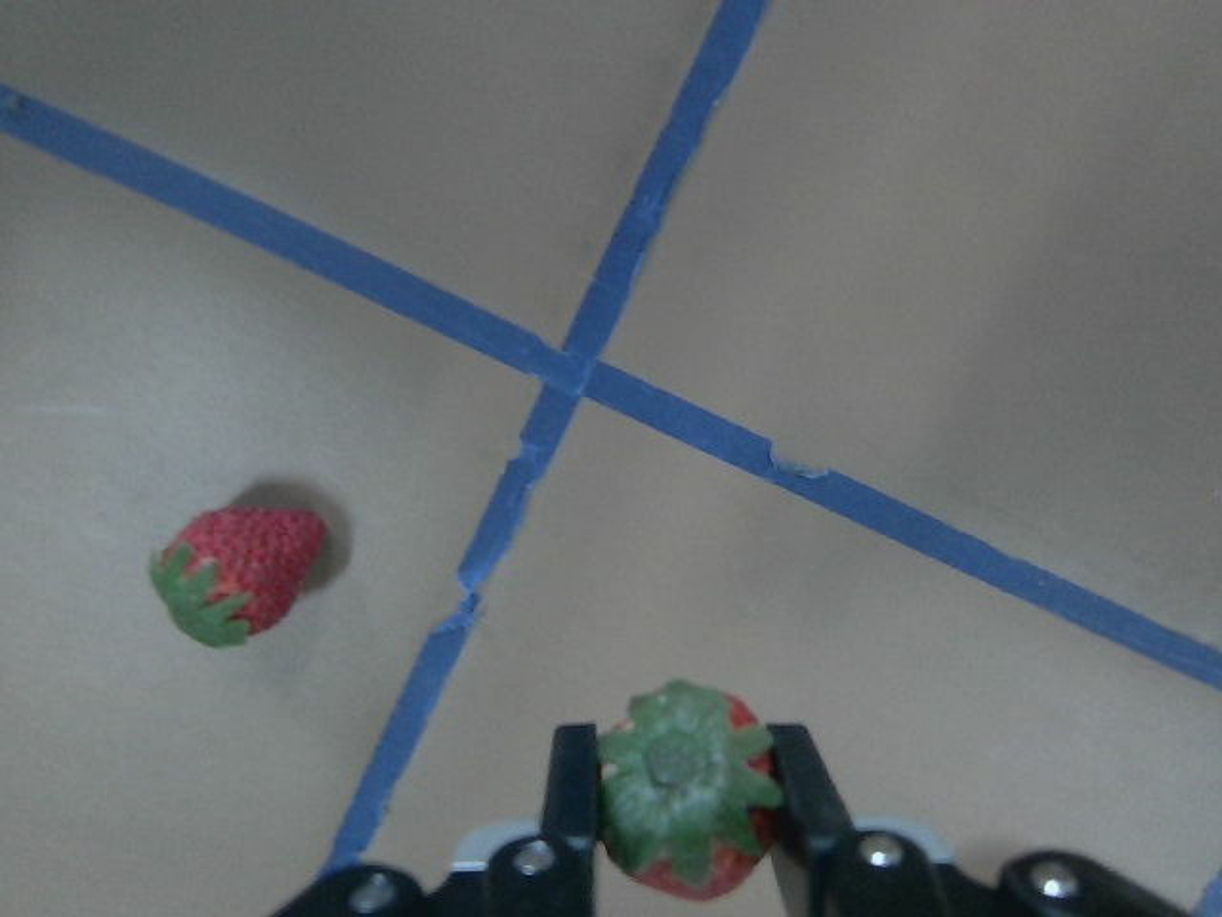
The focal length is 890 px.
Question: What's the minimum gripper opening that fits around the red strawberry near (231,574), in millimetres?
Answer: Something like 38 mm.

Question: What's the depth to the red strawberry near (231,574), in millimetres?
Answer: Its depth is about 198 mm.

